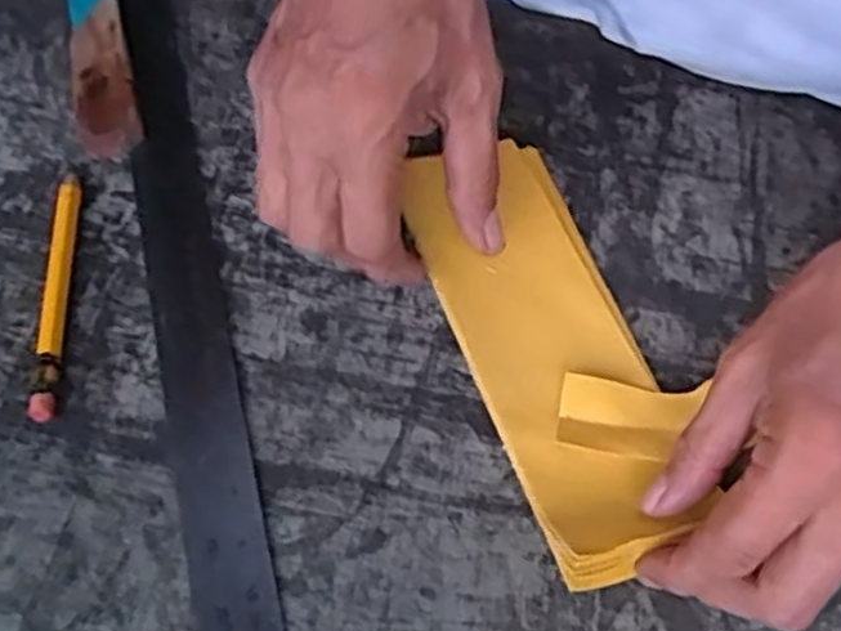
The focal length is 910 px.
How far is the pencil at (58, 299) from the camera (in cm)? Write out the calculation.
Edge pixels: (69, 174), (41, 423)
Actual size parallel to the image plane ≈ 10.0 cm
Size in the image = √((69 - 41)² + (423 - 174)²) = 251 px
Distance from the camera = focal length × actual size / size in the image = 910 × 10.0 / 251 = 36.3 cm
